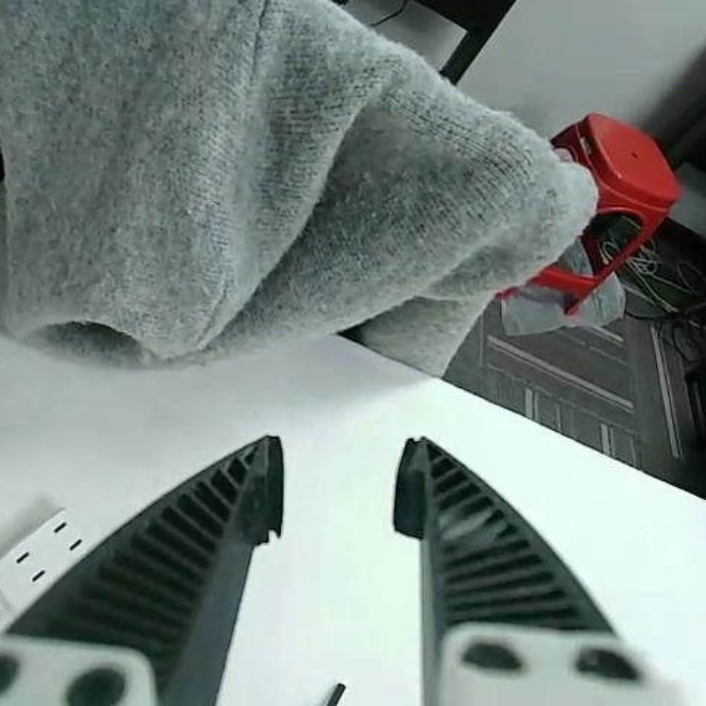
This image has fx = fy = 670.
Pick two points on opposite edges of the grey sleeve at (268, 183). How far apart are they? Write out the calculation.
Actual size ≈ 26.0 cm
Opposite edges: (5, 175), (596, 195)
Size in pixels = sqrt((596 - 5)^2 + (195 - 175)^2) = 591 px
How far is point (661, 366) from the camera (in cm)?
176.7
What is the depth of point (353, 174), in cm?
27.6
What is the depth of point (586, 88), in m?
1.69
